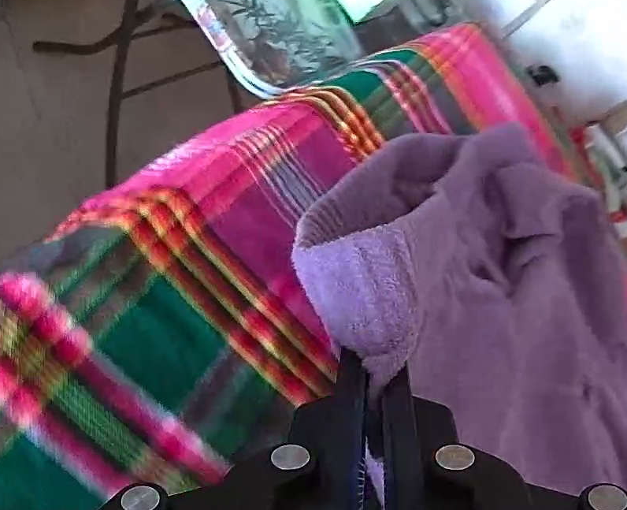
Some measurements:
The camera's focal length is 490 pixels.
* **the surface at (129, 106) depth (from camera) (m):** 0.939
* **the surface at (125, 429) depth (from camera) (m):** 0.150
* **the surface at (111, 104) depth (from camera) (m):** 0.801
